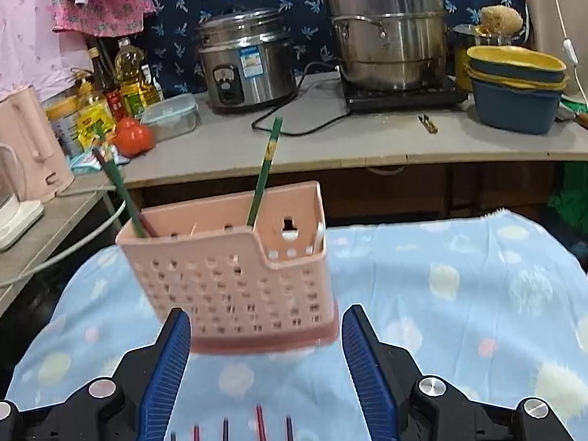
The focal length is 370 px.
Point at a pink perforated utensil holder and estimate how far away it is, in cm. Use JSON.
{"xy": [255, 289], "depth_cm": 32.1}
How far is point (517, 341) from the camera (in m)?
0.28
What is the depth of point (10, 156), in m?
0.60
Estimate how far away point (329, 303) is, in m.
0.34
